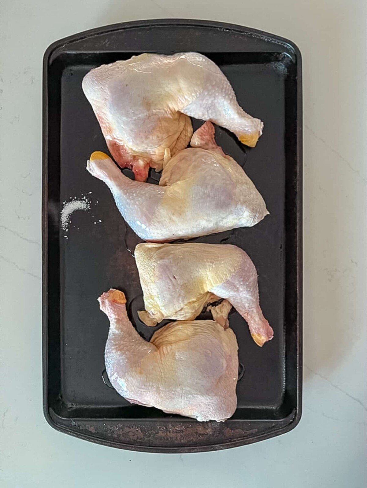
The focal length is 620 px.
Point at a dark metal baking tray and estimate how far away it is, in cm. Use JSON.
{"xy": [116, 265], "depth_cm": 64.9}
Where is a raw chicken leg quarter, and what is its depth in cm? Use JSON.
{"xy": [184, 194], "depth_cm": 59.8}
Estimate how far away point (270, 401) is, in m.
0.654
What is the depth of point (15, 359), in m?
0.695
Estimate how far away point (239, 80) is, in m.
0.645
